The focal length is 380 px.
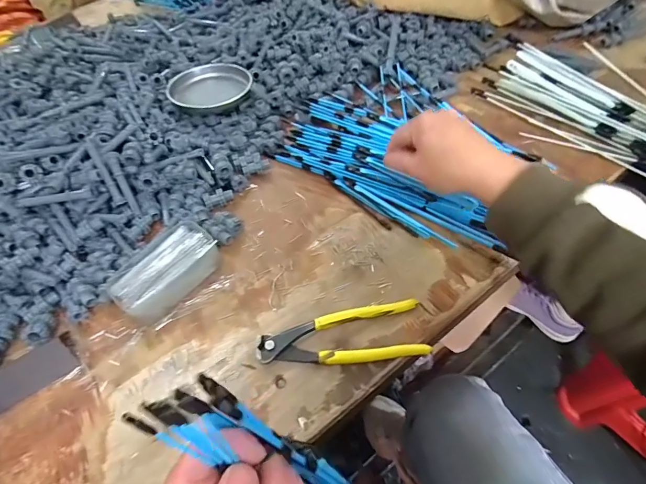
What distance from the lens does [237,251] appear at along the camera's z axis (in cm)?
46.2

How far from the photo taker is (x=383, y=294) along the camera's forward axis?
15.89 inches

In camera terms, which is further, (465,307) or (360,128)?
(360,128)

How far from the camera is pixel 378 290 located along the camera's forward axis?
40.8 cm

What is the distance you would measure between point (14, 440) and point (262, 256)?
296 mm

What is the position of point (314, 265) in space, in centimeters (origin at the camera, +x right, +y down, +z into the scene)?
(-0.9, 2.7, 43.8)

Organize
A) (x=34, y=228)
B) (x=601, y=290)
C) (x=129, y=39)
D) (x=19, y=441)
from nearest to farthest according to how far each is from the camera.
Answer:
(x=601, y=290), (x=19, y=441), (x=34, y=228), (x=129, y=39)

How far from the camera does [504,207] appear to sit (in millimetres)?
295

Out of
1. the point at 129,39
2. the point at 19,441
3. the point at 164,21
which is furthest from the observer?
the point at 164,21

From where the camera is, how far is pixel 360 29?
0.661 metres

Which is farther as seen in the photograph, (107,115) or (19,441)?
(107,115)

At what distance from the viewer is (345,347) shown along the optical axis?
377 millimetres

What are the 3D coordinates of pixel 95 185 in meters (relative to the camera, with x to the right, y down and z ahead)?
(-0.298, -0.073, 0.497)

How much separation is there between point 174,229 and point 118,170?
0.132m

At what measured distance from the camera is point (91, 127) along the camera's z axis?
1.782 feet

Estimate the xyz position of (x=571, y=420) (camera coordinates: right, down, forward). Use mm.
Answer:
(643, 463, 986)

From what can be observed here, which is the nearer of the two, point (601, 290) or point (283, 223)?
point (601, 290)

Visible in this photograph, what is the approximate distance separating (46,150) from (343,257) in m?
0.423

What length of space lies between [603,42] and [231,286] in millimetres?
701

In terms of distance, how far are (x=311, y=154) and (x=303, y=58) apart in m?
0.230

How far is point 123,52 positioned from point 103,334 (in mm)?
542

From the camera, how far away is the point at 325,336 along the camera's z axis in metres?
0.380

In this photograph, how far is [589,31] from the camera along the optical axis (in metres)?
0.646
